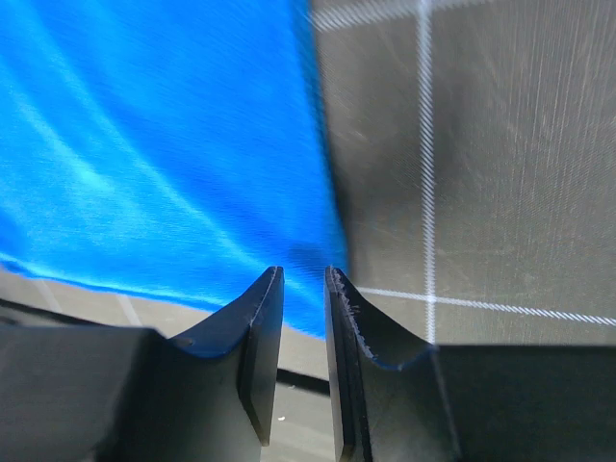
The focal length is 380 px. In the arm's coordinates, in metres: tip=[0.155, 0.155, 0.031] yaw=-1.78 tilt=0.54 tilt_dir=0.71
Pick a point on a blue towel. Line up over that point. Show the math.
Blue towel: at (166, 173)
Spot straight below the gripper: (322, 250)
Offset right in the picture ≈ -0.080 m
Offset up in the picture ≈ 0.023 m
Picture right, in the arm's axes = (cos(yaw), sin(yaw)) = (cos(-1.78), sin(-1.78)) = (-0.208, -0.978)
Picture up, in the arm's axes = (-sin(yaw), cos(yaw)) = (0.978, -0.208)
Move = offset right × picture right + offset up × picture up = -0.080 × (-0.208, -0.978) + 0.023 × (0.978, -0.208) = (0.039, 0.073) m
Target = tip + move = (0.155, 0.155) + (0.039, 0.073) = (0.194, 0.228) m
Length of the move = √(0.039² + 0.073²) = 0.083 m
Lined up before the move (within 0.02 m)? 0.083 ≥ 0.02, so no
